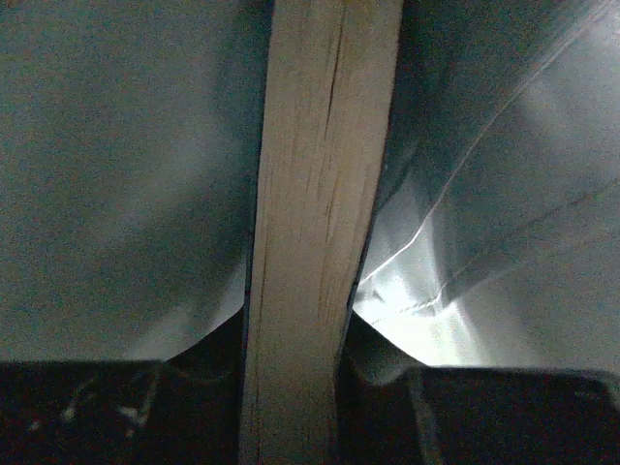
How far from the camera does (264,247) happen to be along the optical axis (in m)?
0.07

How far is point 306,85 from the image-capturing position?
2.79 inches

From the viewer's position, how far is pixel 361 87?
7.2 centimetres

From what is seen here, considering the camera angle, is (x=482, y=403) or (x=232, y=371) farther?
(x=232, y=371)

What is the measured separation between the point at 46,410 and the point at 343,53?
0.225ft

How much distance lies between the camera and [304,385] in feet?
0.26

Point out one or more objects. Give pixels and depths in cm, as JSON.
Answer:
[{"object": "book", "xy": [316, 195], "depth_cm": 7.4}]

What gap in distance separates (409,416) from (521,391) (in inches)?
0.40

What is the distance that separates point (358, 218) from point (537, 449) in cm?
5.1

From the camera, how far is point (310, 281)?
0.250 ft

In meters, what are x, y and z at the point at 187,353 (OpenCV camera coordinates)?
(-0.025, 0.024, 0.077)

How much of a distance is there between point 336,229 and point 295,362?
0.093 ft

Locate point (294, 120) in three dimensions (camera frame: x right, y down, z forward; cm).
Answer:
(-0.3, -2.2, 7.2)

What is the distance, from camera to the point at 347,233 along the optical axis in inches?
3.00

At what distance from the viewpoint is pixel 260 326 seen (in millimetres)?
76

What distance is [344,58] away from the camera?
0.07 m

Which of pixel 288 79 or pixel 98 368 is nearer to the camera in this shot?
pixel 98 368
